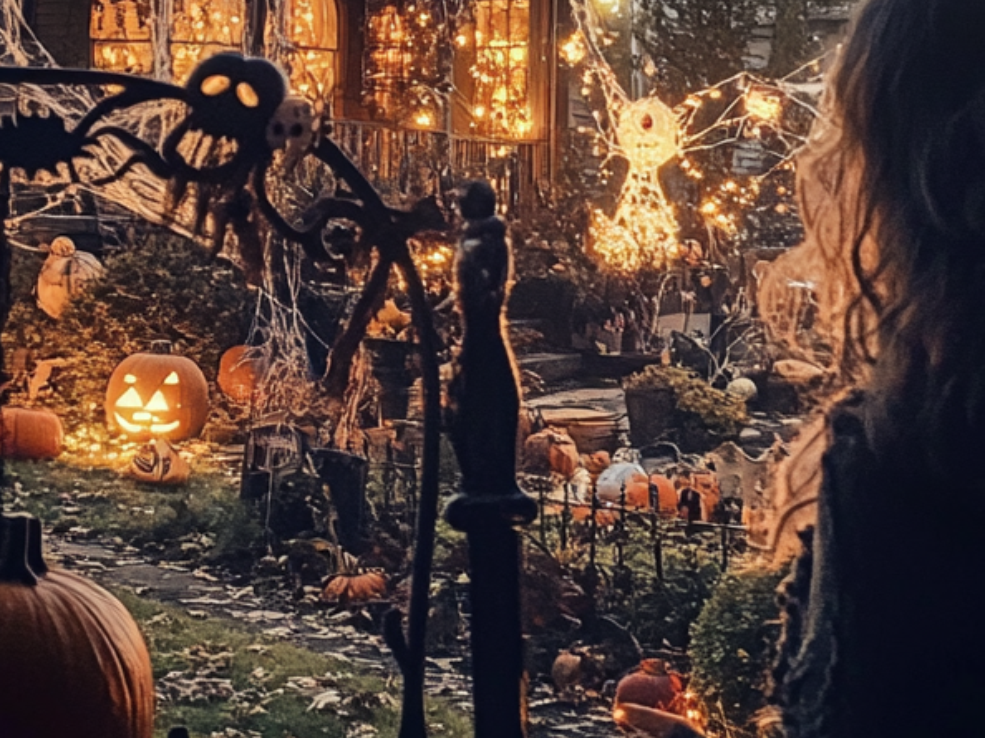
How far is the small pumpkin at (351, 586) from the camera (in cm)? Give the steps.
Opposite edges: (321, 592), (388, 584)
Real size ≈ 32.0 cm
Size in the image = √((388 - 321)² + (592 - 584)²) = 67 px
Focal length ≈ 1290 px
Distance from the camera = focal length × real size / size in the image = 1290 × 32.0 / 67 = 616.1 cm
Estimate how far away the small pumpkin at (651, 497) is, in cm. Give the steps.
Opposite edges: (623, 494), (678, 494)
Real size ≈ 28.9 cm
Size in the image = 678 - 623 = 55 px
Distance from the camera = focal length × real size / size in the image = 1290 × 28.9 / 55 = 677.8 cm
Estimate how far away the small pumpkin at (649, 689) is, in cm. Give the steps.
Opposite edges: (614, 690), (684, 690)
Real size ≈ 24.8 cm
Size in the image = 684 - 614 = 70 px
Distance from the camera = focal length × real size / size in the image = 1290 × 24.8 / 70 = 457.0 cm
